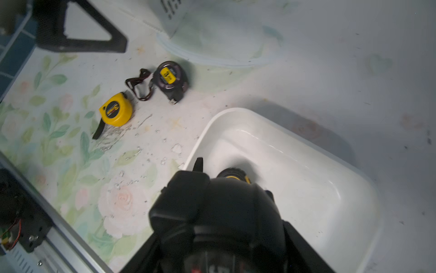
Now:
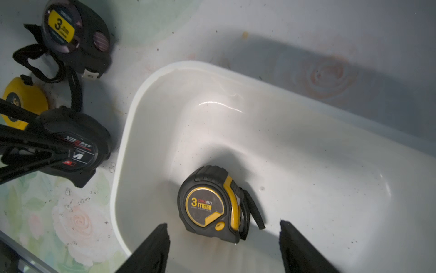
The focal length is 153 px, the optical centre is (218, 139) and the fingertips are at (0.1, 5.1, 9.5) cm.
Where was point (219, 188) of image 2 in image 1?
[243, 178]
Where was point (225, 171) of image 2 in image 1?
[244, 172]
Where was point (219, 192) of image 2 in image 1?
[243, 181]
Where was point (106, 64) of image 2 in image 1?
[180, 98]
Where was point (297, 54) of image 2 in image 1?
[292, 115]
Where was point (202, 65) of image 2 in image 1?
[249, 111]
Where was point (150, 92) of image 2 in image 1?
[219, 118]
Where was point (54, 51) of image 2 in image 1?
[158, 86]
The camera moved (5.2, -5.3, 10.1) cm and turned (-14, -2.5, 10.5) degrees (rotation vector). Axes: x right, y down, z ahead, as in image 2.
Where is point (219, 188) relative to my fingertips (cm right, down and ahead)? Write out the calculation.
Same point in image 1: (243, 178)
Lens distortion: small
Corrected for the turn = (243, 178) rotated by (14, 2.5, -10.5) degrees = (252, 135)
Parallax in y = 135 - 188 = -53 px
Pixels from centre = 135 - 139 = -4 px
Depth = (focal length * move down - pixels from centre * move ahead) / parallax = (153 * (-5.3) - (-4) * 10.1) / (-53) = (-810.9 - (-40.4)) / (-53) = -770.5 / (-53) = 14.5 cm
Right of the camera: about 0.1 cm
Down from the camera: about 4.2 cm
From the fingertips = (right, down, depth) - fingertips = (0.1, 4.2, 14.5) - (0.1, 5.1, 9.5) = (0.0, -0.9, 5.0) cm
Between the fingers? no
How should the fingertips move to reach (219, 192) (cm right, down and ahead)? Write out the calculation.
Same point in image 1: (243, 181)
Lens distortion: small
Corrected for the turn = (243, 181) rotated by (14, 2.5, -10.5) degrees = (253, 137)
Parallax in y = 137 - 192 = -55 px
Pixels from centre = 137 - 139 = -2 px
Depth = (focal length * move down - pixels from centre * move ahead) / parallax = (153 * (-5.3) - (-2) * 10.1) / (-55) = (-810.9 - (-20.2)) / (-55) = -790.7 / (-55) = 14.4 cm
Right of the camera: about 0.1 cm
Down from the camera: about 4.6 cm
From the fingertips = (right, down, depth) - fingertips = (0.1, 4.6, 14.4) - (0.1, 5.1, 9.5) = (0.0, -0.5, 4.9) cm
Between the fingers? no
